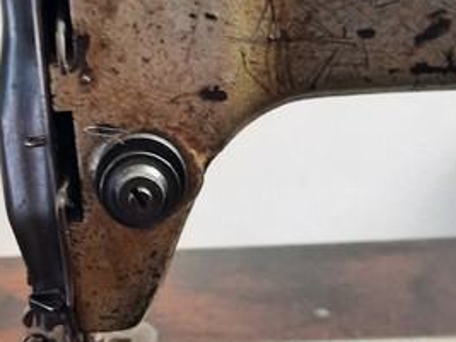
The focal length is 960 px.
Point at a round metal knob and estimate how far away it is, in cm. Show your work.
Pixel: (140, 180)
Endpoints: (118, 221), (164, 139)
Apparent size = sqrt((164 - 118)^2 + (221 - 139)^2) = 94 px
Actual size: about 3.2 cm
Distance from the camera = focal length * actual size / apparent size = 960 * 3.2 / 94 = 32.7 cm
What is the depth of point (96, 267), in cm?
34.3
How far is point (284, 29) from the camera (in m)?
0.324
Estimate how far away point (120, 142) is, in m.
0.324
